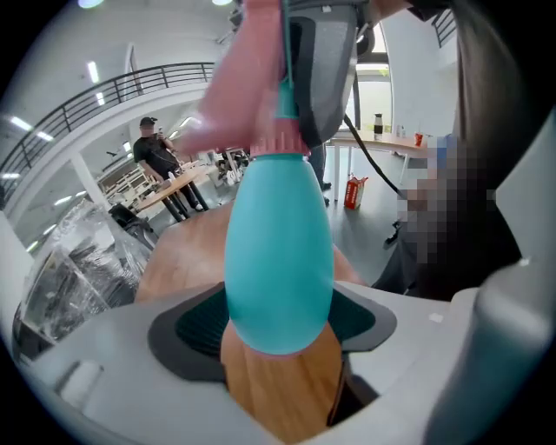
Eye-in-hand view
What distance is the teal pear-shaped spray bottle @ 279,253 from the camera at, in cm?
6.9 centimetres
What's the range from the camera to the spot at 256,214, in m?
0.071 metres
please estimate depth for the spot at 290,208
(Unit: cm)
6.9 centimetres
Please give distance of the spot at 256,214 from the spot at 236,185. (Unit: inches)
110.0 inches
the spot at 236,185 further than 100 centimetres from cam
Yes
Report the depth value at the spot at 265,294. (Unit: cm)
7.1 centimetres
